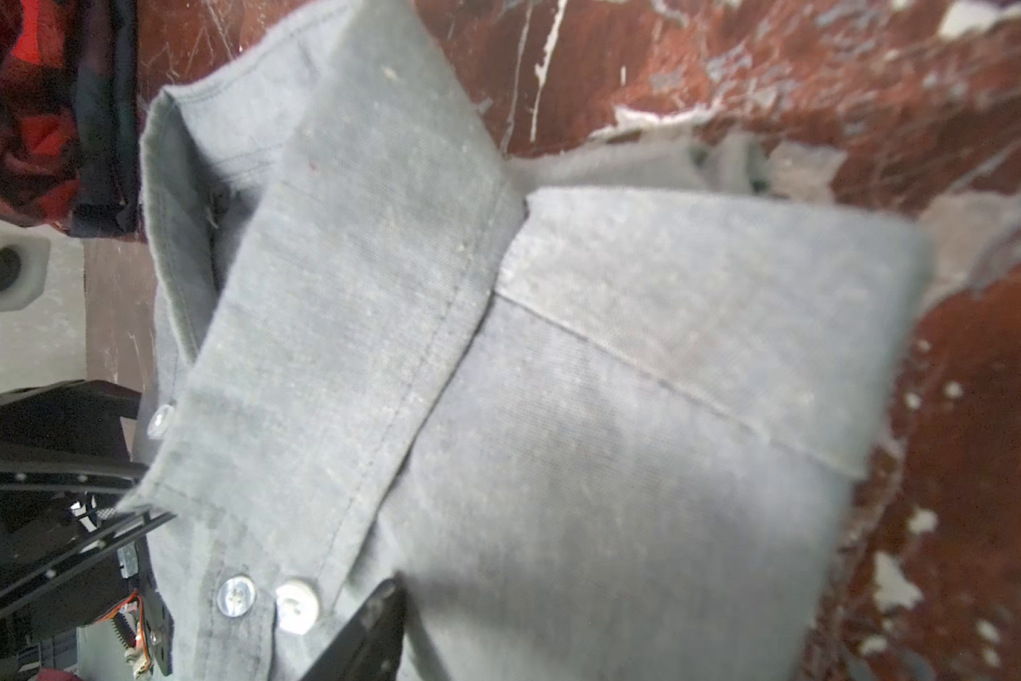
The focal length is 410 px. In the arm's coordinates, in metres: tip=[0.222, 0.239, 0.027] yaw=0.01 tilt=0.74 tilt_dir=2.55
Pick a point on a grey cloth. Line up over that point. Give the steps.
Grey cloth: at (545, 401)
Going straight down, the gripper lands at: (516, 598)
Offset right in the picture ≈ 0.012 m
Offset up in the picture ≈ 0.045 m
Picture right, in the arm's axes = (cos(yaw), sin(yaw)) = (cos(0.01), sin(0.01)) = (1.000, 0.010)
Picture up, in the arm's axes = (-sin(yaw), cos(yaw)) = (-0.010, 1.000)
Move = offset right × picture right + offset up × picture up = 0.012 × (1.000, 0.010) + 0.045 × (-0.010, 1.000) = (0.012, 0.045) m
Target = tip + move = (0.222, 0.239) + (0.012, 0.045) = (0.234, 0.284) m
Length of the move = √(0.012² + 0.045²) = 0.047 m
Lined up to begin with (within 0.02 m)? 0.047 ≥ 0.02, so no
